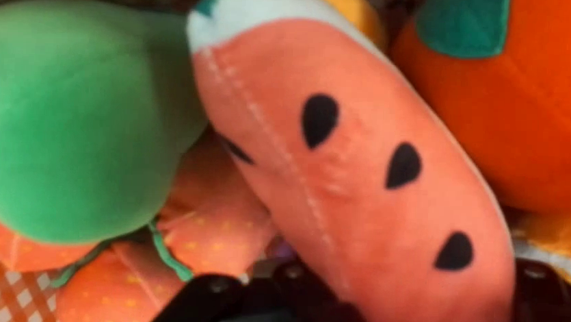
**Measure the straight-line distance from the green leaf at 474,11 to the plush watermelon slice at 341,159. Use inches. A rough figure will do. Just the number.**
2

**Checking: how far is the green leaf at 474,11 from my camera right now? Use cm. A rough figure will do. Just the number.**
11

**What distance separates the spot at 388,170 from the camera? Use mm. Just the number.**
106

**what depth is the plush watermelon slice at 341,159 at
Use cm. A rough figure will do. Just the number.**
11

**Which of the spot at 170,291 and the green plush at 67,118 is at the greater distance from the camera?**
spot at 170,291

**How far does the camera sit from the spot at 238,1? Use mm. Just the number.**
111

